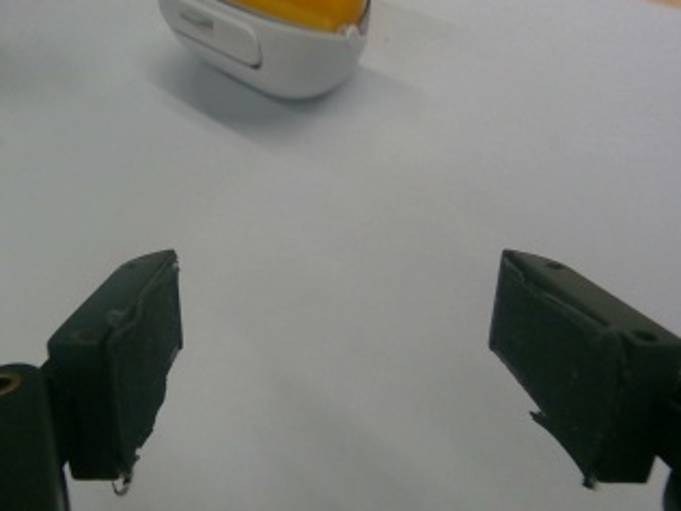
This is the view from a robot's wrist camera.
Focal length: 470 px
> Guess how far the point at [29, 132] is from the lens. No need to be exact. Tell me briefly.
The depth is 0.28m.
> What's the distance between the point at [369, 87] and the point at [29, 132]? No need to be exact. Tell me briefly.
I'd say 0.22m.
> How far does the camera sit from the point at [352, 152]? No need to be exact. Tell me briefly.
Maybe 0.27m.
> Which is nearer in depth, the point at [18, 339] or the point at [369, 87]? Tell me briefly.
The point at [18, 339], I think.
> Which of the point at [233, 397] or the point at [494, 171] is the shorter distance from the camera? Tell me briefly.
It looks like the point at [233, 397] is nearer.
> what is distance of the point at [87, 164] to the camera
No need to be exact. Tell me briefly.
The camera is 0.26m from the point at [87, 164].
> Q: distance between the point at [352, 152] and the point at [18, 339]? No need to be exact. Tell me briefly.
It comes to 0.19m.
